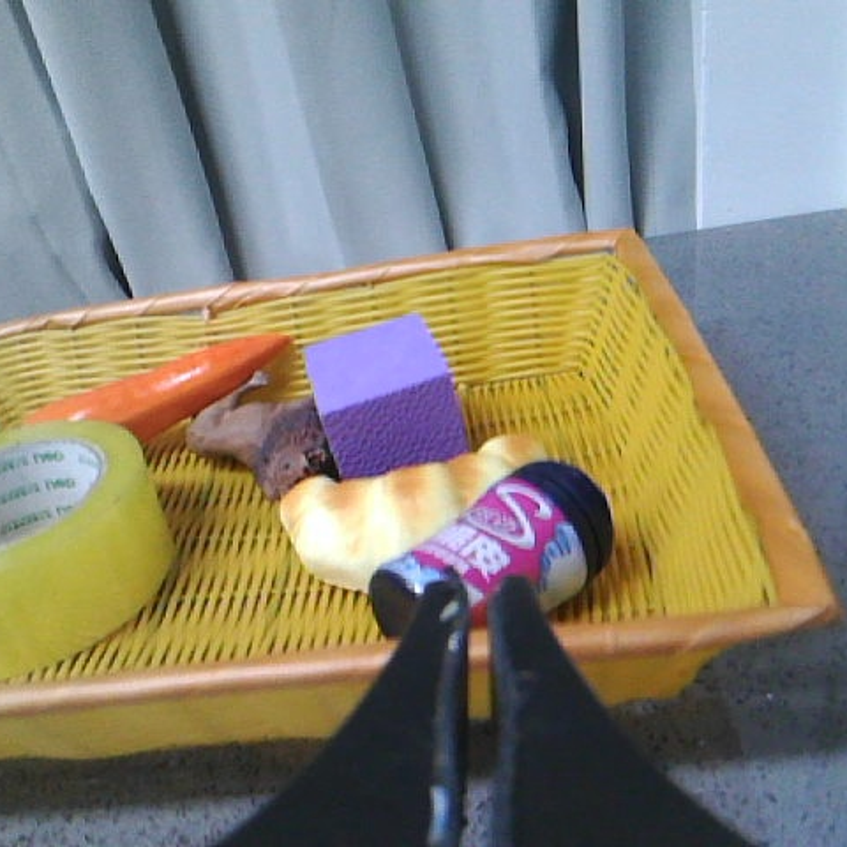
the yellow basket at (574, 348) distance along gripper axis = 33.7 centimetres
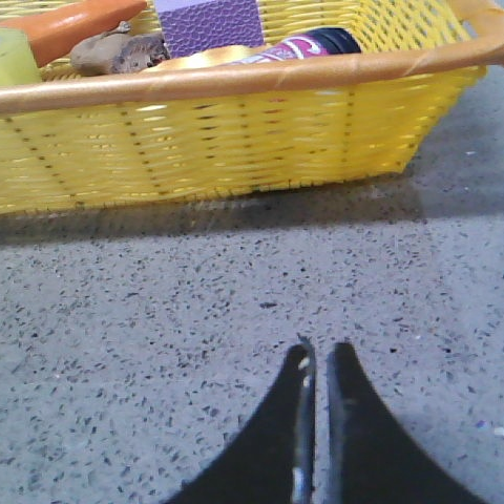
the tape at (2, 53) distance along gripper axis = 20.1 centimetres
